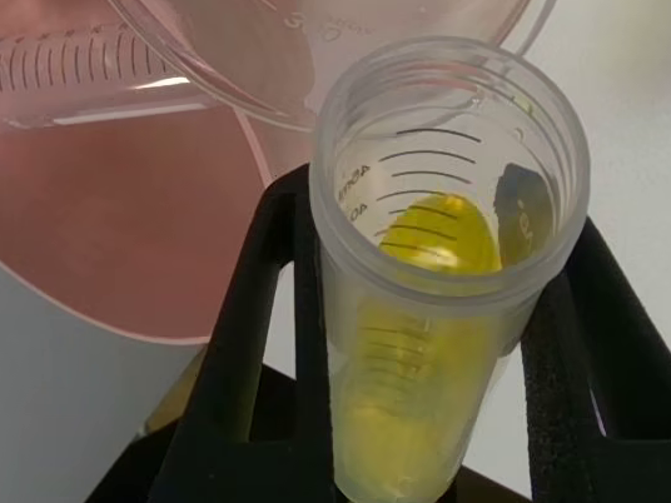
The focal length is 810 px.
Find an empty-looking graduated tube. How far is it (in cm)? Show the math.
Position in the image: (81, 74)
Edge pixels: (69, 31), (79, 122)
Size in the image = √((79 − 69)² + (122 − 31)²) = 92 px
Real size ≈ 2.7 cm
Distance from the camera = focal length × real size ÷ size in the image = 810 × 2.7 ÷ 92 = 23.8 cm
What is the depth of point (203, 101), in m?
0.243
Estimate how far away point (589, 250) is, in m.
0.104
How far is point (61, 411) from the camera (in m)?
0.605
